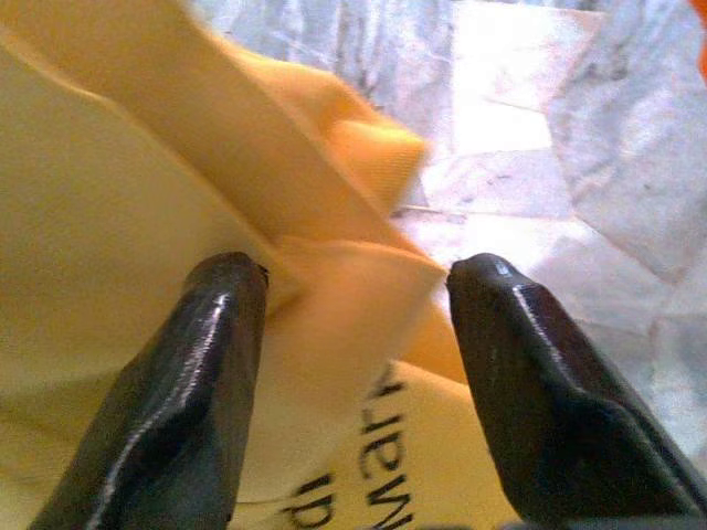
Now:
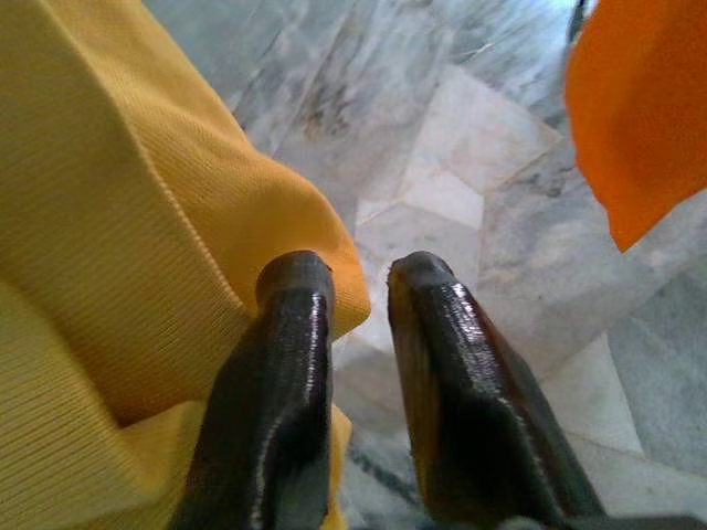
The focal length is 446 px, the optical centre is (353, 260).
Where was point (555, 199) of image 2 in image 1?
[622, 80]
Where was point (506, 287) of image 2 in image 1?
[604, 191]
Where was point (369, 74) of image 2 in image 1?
[382, 51]
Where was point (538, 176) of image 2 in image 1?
[594, 65]
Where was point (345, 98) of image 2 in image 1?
[369, 83]
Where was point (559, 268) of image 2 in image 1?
[657, 148]
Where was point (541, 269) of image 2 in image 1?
[637, 157]
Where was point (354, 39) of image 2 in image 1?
[355, 26]
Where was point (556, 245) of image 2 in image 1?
[643, 126]
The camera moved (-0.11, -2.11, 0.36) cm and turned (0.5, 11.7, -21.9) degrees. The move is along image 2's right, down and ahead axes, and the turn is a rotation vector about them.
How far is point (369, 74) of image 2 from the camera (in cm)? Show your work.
In image 1: (382, 51)
Lens distortion: small
Without the rotation = (382, 51) rotated by (-0.5, -11.7, 21.9) degrees = (367, 66)
Parallax in y = 66 − 74 = -8 px, too small to triangulate
Estimated depth ≈ 103.1 cm
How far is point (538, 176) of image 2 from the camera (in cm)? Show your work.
In image 1: (594, 65)
Lens distortion: small
Without the rotation = (594, 65) rotated by (-0.5, -11.7, 21.9) degrees = (535, 165)
Parallax in y = 165 − 176 = -11 px
Pixels from centre = 165 − 260 = -95 px
Depth = (focal length × move down − pixels from centre × move ahead) / parallax = (446 × (-2.11) − (-95) × 0.36) / (-11) = (-941.06 − (-34.2)) / (-11) = -906.86 / (-11) = 82.4 cm
